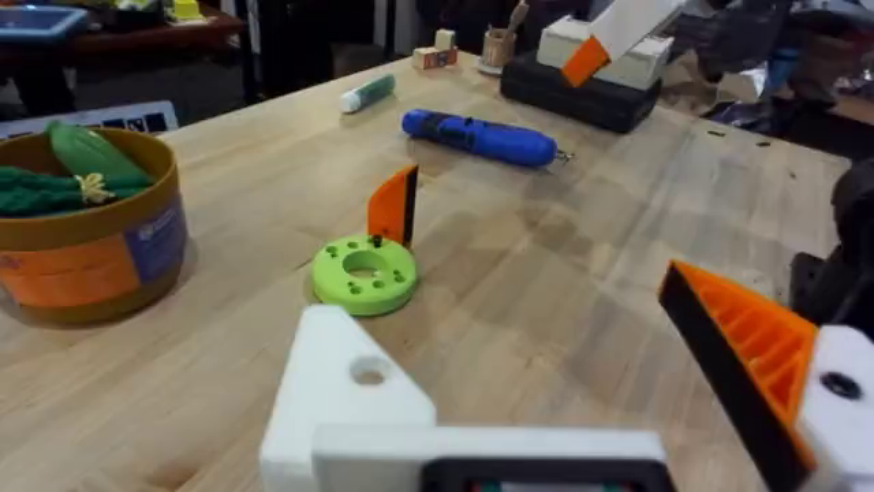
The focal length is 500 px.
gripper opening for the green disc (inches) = 3.4
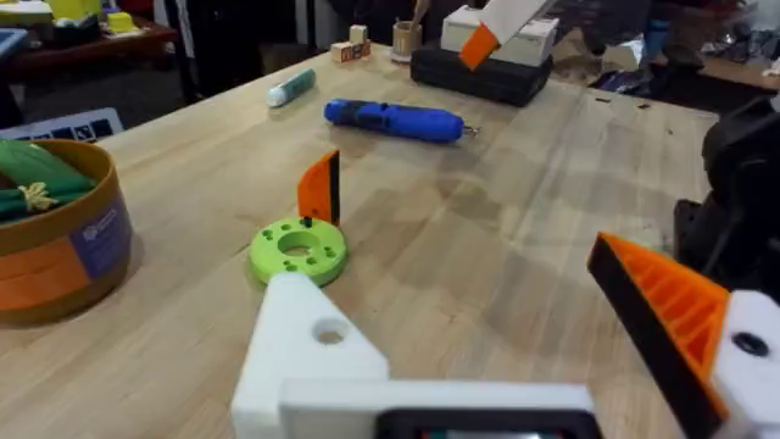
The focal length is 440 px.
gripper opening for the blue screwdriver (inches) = 1.8
